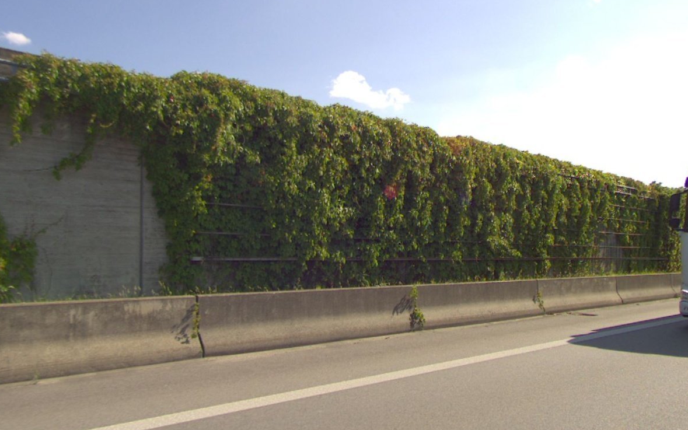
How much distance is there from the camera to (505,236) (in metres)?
17.0

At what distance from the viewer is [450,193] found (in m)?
15.2

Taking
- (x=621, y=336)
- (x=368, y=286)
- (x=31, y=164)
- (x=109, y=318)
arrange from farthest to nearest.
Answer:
1. (x=368, y=286)
2. (x=621, y=336)
3. (x=31, y=164)
4. (x=109, y=318)

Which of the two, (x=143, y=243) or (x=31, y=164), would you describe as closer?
(x=31, y=164)

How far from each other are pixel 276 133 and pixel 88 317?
5329 millimetres

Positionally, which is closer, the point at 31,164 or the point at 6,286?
the point at 6,286

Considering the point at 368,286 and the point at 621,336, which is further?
the point at 368,286

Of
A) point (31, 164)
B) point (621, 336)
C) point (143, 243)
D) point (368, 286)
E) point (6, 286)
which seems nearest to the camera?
point (6, 286)

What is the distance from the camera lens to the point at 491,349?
919 cm

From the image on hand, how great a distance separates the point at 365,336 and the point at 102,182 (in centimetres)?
520

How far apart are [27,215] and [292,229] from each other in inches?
190

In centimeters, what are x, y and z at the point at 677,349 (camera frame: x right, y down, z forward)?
(537, 209, 952)

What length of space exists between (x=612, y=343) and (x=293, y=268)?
236 inches

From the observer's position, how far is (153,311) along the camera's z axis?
789 centimetres

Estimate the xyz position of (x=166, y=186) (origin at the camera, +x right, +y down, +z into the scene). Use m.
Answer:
(-3.11, -0.47, 10.00)

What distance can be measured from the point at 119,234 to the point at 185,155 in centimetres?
178

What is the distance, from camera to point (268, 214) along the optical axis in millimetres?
11348

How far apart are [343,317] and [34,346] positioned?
17.0 feet

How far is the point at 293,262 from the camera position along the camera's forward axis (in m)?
11.9

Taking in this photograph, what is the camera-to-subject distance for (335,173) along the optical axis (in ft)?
40.3

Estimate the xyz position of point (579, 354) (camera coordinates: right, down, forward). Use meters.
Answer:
(3.59, 2.05, 8.93)

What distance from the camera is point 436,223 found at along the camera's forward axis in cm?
1510

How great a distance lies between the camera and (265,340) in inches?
354
